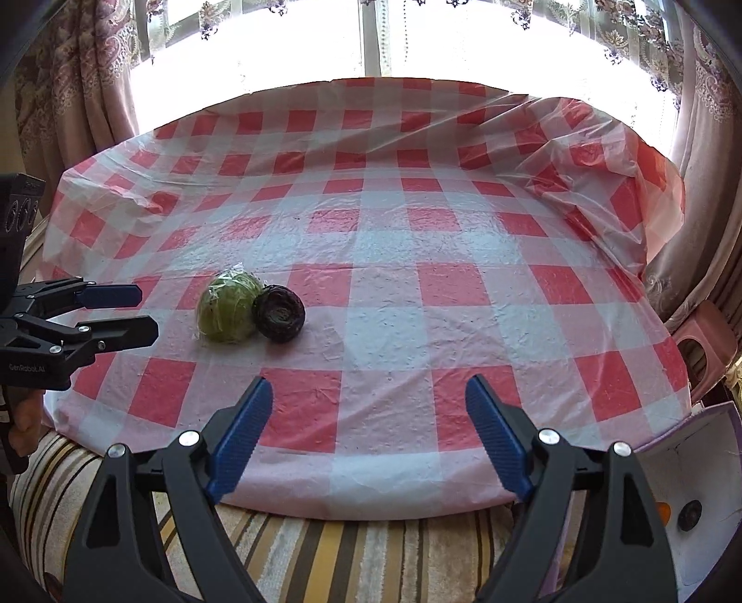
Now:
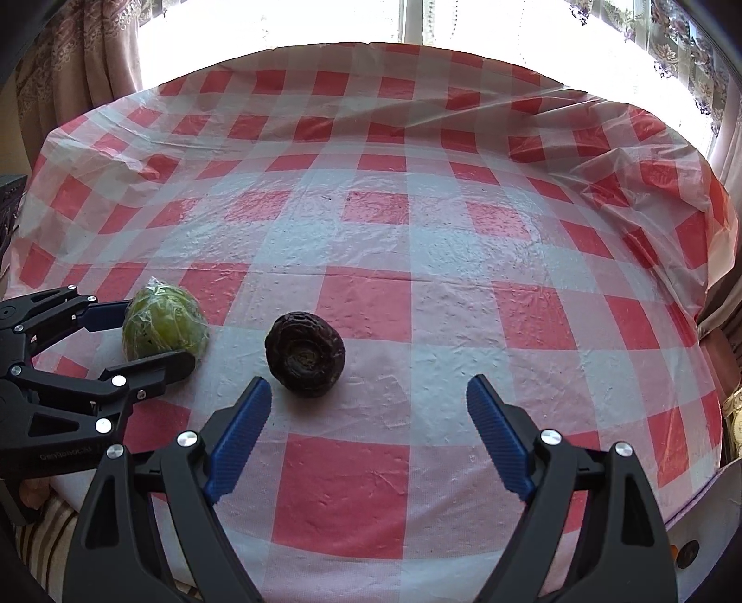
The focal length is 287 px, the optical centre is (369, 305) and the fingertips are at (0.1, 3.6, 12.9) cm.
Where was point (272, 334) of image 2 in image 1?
[260, 297]
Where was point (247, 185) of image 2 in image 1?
[236, 214]
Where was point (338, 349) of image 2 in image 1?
[302, 310]
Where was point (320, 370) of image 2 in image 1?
[290, 321]
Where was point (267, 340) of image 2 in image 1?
[255, 302]
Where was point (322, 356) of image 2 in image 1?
[293, 313]
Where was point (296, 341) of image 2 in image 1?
[276, 301]
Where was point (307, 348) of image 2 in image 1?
[283, 307]
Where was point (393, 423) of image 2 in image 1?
[331, 356]
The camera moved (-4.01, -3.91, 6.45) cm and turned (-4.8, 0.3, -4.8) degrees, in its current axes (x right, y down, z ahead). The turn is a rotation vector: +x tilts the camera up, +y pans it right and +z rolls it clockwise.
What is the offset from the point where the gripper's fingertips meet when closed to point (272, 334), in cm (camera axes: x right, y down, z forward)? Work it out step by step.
Match in image 1: (260, 297)
Lens distortion: small
Without the rotation = (260, 297) rotated by (4.8, -0.3, 4.8) degrees = (260, 264)
Shift in y = 264 - 334 = -70 px
Pixels from centre = 264 - 305 = -41 px
Depth = (focal length × move down - pixels from centre × move ahead) / shift = (287 × (-3.91) - (-41) × 6.45) / (-70) = (-1122.17 - (-264.45)) / (-70) = -857.72 / (-70) = 12.3 cm
Right of the camera ≈ -4.3 cm
Down from the camera ≈ 1.3 cm
From the fingertips = (right, down, depth) - fingertips = (-4.3, 1.3, 12.3) - (0.1, 3.6, 12.9) = (-4.4, -2.3, -0.6) cm
Is that point where the fingertips would close? no
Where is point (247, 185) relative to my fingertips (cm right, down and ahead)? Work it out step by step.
Match in image 1: (236, 214)
Lens distortion: noticeable, but triangulation still works here
Without the rotation = (236, 214) rotated by (4.8, -0.3, 4.8) degrees = (239, 175)
Shift in y = 175 - 185 = -10 px
Pixels from centre = 175 - 305 = -130 px
Depth = (focal length × move down - pixels from centre × move ahead) / shift = (287 × (-3.91) - (-130) × 6.45) / (-10) = (-1122.17 - (-838.5)) / (-10) = -283.67 / (-10) = 28.4 cm
Right of the camera ≈ -13.9 cm
Down from the camera ≈ -13.6 cm
From the fingertips = (right, down, depth) - fingertips = (-13.9, -13.6, 28.4) - (0.1, 3.6, 12.9) = (-14.0, -17.2, 15.5) cm
Is that point where the fingertips would close? no
